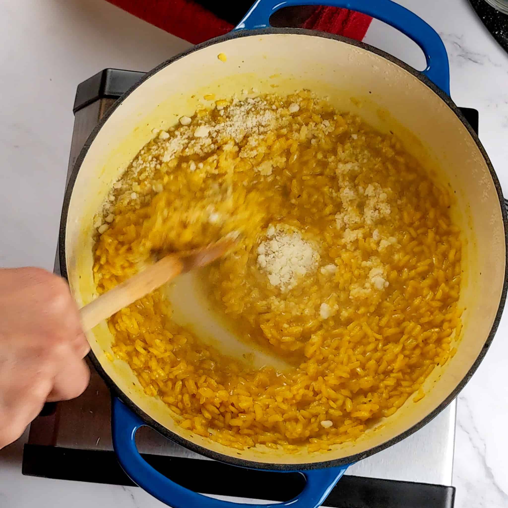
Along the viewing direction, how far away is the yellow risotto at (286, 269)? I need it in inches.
It's 19.9 inches away.
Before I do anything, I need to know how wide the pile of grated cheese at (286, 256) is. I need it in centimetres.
About 3.6 centimetres.
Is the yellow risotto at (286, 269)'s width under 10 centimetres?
No
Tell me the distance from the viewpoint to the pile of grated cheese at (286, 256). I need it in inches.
That's 19.9 inches.
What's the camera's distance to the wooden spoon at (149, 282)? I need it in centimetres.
43.0 centimetres.
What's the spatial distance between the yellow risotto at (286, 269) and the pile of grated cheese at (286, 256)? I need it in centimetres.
Around 0.8 centimetres.
